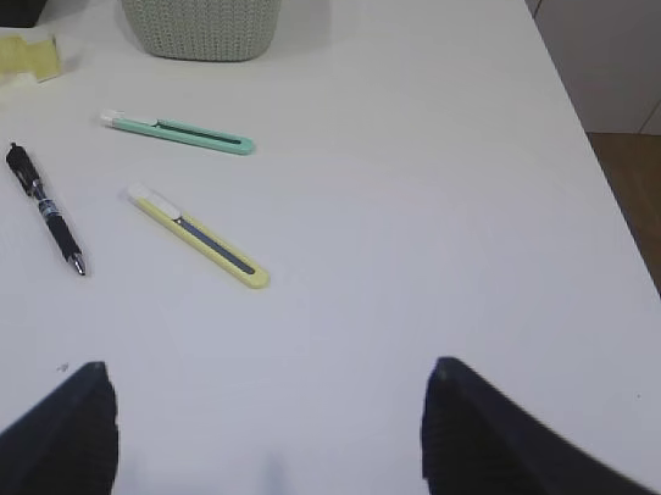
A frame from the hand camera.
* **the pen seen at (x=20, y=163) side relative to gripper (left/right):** left
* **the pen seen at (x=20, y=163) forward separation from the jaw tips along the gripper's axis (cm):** 34.7
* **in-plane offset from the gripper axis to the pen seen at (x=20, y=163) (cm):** 18.0 to the left, 5.5 down
